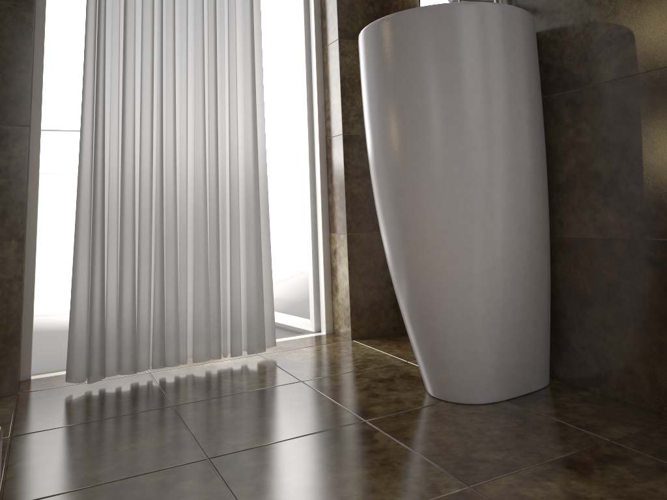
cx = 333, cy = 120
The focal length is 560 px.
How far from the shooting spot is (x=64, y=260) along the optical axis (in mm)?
3757

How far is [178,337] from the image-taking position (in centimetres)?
163

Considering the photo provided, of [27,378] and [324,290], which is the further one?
[324,290]

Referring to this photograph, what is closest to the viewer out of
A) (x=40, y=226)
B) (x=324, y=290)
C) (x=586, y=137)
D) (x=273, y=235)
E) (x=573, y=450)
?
(x=573, y=450)

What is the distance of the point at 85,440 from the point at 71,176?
3008 millimetres

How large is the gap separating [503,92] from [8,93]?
1.33m

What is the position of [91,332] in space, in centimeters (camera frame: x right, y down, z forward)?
(-65, 57, 151)

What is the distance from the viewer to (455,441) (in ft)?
3.51

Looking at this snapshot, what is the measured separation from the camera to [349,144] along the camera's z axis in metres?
2.05

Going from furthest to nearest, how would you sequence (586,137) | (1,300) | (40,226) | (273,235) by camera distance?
(40,226), (273,235), (1,300), (586,137)

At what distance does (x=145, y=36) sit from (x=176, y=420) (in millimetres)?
1059

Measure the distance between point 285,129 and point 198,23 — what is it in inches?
27.4

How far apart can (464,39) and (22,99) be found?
1.22m

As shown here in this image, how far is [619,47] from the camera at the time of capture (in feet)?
4.20

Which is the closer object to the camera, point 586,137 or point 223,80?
point 586,137

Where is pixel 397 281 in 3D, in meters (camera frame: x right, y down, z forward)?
(0.15, 0.39, 1.36)

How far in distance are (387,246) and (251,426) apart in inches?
19.4

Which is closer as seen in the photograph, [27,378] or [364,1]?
[27,378]

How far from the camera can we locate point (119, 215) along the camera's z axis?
1.64 metres

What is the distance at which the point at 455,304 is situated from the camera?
124 cm

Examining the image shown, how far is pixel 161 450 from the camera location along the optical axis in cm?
109

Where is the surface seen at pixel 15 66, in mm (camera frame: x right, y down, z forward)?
(-903, -153, 1597)

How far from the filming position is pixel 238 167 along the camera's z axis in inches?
70.6
